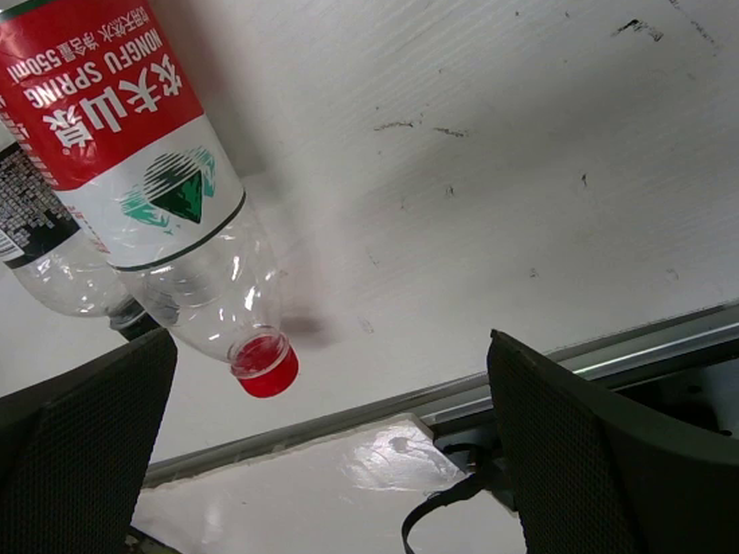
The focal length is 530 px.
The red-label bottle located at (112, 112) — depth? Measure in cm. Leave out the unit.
16.3
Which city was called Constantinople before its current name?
Istanbul
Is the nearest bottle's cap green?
No, it's red.
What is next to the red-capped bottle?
Another bottle, with a black cap.
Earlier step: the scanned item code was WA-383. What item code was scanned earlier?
WA-383
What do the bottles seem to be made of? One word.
Plastic
